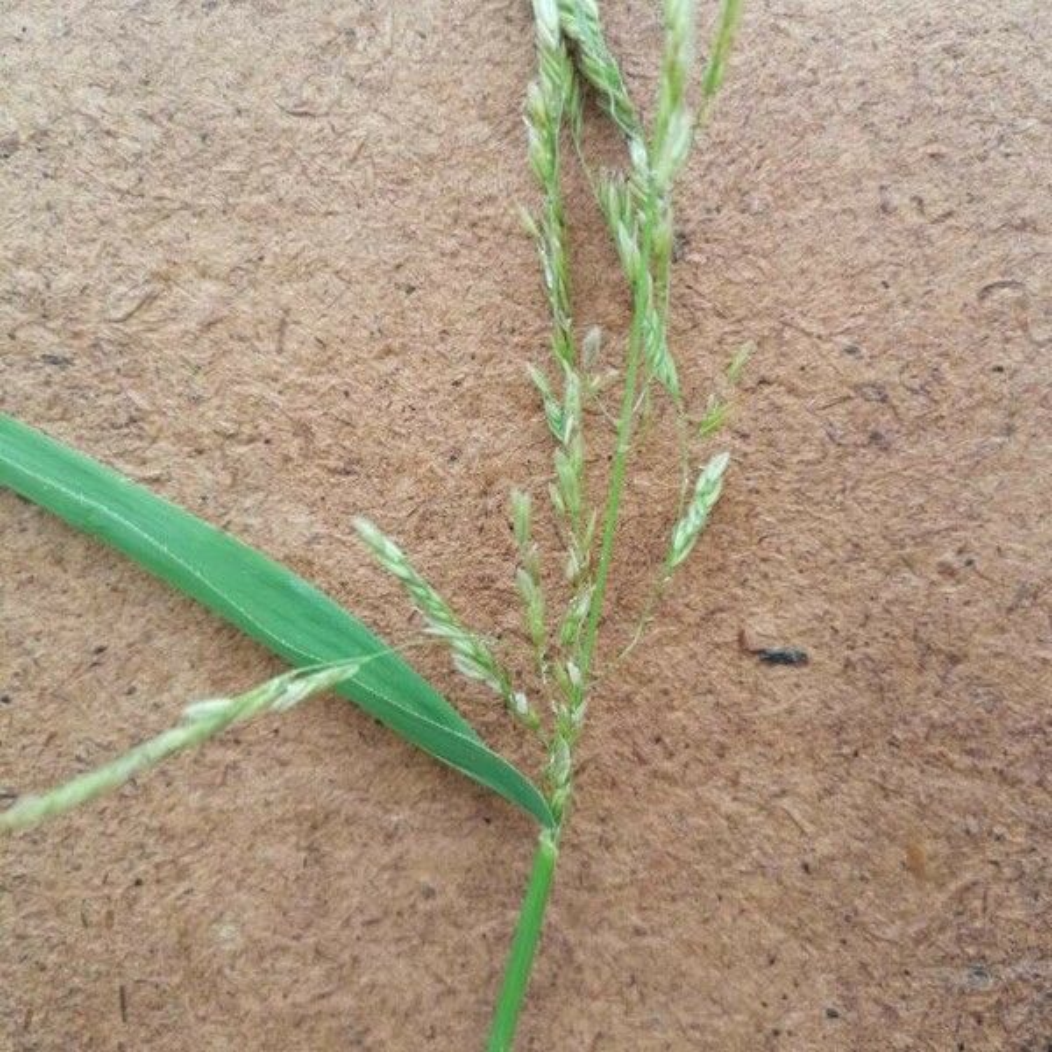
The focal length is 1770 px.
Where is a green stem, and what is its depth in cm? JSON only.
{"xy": [618, 460], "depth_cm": 17.7}
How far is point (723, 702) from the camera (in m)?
0.197
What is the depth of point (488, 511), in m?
0.199
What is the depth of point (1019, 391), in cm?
19.7
